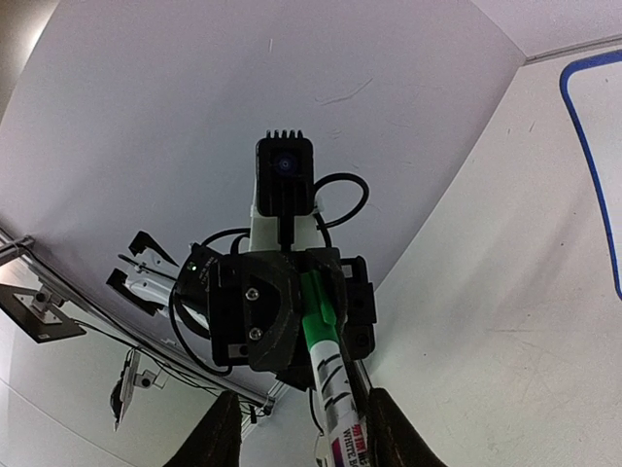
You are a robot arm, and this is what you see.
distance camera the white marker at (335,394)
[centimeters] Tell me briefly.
It's about 8.7 cm away.
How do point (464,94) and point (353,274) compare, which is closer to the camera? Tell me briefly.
Closer: point (353,274)
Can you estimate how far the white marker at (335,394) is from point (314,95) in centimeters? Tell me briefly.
roughly 61.0 cm
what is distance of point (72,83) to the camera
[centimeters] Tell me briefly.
Roughly 55.4 cm.
